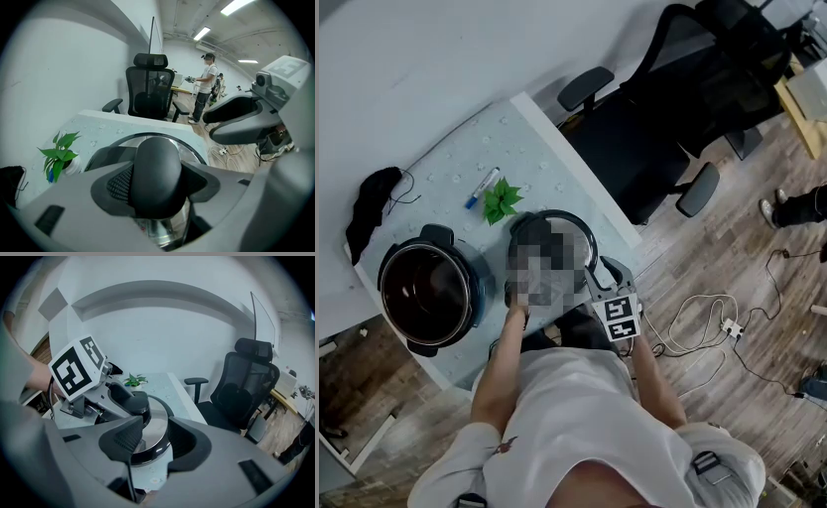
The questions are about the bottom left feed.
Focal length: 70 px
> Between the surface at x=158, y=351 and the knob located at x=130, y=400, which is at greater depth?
the surface at x=158, y=351
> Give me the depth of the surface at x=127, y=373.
approximately 26.9 in
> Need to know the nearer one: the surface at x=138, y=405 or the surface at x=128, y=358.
the surface at x=138, y=405
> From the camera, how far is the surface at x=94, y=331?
approximately 19.1 in
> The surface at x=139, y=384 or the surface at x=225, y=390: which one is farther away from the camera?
the surface at x=225, y=390
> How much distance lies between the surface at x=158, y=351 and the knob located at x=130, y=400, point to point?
approximately 21.6 in
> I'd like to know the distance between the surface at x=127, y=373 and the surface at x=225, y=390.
approximately 38.0 in
